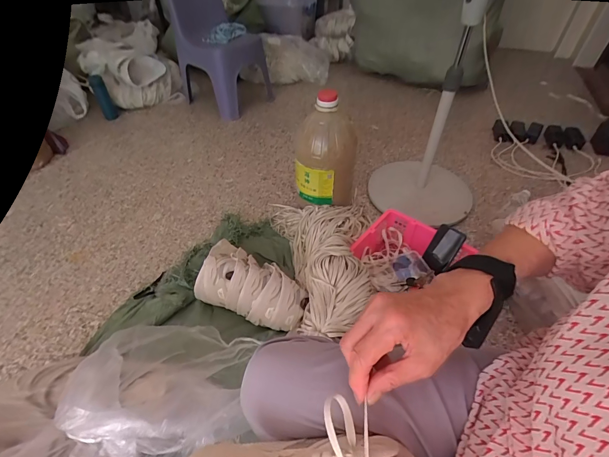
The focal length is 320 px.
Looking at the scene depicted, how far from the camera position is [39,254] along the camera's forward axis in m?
1.025

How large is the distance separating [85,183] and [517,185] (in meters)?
1.931

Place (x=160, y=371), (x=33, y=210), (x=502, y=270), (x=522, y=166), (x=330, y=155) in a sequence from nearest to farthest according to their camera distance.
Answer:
(x=502, y=270)
(x=160, y=371)
(x=330, y=155)
(x=33, y=210)
(x=522, y=166)

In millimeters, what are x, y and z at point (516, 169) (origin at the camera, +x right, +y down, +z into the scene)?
(1132, -316, 1710)

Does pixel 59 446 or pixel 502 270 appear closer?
pixel 502 270

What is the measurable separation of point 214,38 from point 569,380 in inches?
56.78

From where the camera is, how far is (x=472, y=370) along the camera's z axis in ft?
1.145

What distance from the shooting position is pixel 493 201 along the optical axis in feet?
4.720

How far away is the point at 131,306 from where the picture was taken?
34.53 inches

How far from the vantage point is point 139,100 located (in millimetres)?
1493

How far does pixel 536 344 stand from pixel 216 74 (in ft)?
4.429

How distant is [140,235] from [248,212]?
14.70 inches

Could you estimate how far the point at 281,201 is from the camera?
126.7 centimetres

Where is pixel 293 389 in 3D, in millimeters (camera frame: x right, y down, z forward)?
(-11, 161, 320)

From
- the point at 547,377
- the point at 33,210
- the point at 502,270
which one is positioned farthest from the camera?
the point at 33,210

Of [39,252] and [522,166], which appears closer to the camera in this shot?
[39,252]

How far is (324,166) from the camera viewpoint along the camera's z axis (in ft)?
3.416

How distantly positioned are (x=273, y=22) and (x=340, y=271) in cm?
117.8

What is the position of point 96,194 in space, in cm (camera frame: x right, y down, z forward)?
(-78.3, -13.0, 120.8)

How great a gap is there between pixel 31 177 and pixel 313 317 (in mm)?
1264

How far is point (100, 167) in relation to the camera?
4.233ft

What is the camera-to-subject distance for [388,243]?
1.155 m

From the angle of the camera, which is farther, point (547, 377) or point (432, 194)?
point (432, 194)
